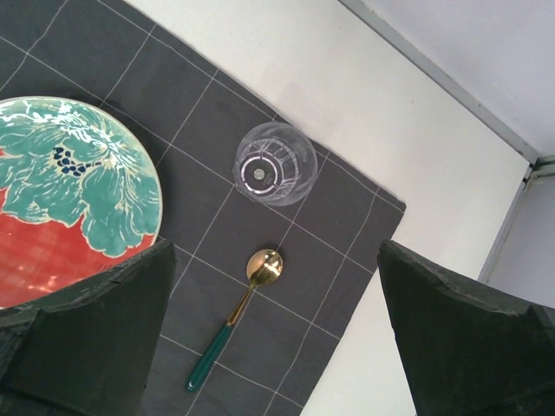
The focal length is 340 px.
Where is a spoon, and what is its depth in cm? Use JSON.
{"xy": [264, 266], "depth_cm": 39.3}
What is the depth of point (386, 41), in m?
0.48
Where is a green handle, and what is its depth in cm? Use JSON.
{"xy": [205, 363], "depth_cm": 38.9}
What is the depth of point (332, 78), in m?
0.46
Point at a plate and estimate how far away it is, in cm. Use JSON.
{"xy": [81, 194], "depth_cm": 35.8}
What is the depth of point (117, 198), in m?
0.37
